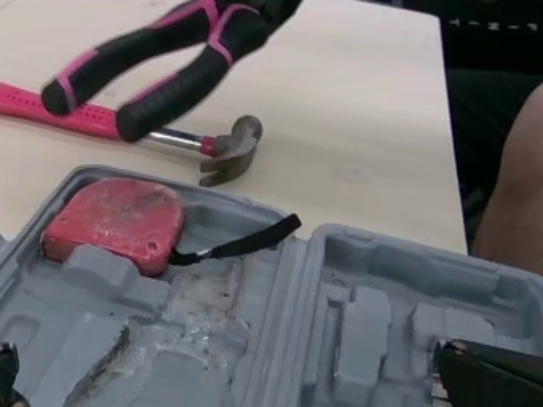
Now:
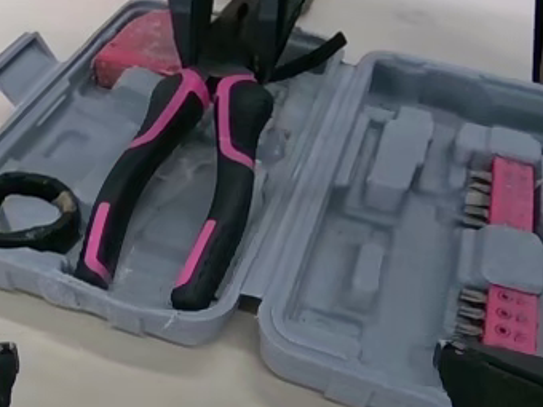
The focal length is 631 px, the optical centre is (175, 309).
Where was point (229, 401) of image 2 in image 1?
out of view
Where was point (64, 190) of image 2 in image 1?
[19, 401]
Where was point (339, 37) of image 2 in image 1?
[293, 218]
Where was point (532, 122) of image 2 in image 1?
[478, 295]
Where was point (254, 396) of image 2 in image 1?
out of view
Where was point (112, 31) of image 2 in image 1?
[60, 201]
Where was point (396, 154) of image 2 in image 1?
[360, 342]
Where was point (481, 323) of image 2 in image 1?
out of view
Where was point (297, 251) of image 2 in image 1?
out of view
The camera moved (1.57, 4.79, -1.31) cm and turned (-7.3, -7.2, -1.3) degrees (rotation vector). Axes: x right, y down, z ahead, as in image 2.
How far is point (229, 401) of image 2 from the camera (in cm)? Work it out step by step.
Match in image 1: out of view, so can't triangulate
Depth ≈ 19.8 cm
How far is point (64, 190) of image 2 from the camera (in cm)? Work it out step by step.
Match in image 1: (19, 401)
Lens distortion: small
Corrected for the turn = (19, 401) rotated by (7.3, 7.2, 1.3) degrees = (101, 316)
Disparity in y = 316 - 190 = 126 px
Pixels from centre = 316 - 309 = 7 px
Depth = (focal length · move down - pixels from centre · move ahead) / disparity = (631 · 4.79 - 7 · (-1.31)) / 126 = (3022.49 - (-9.17)) / 126 = 3031.66 / 126 = 24.1 cm
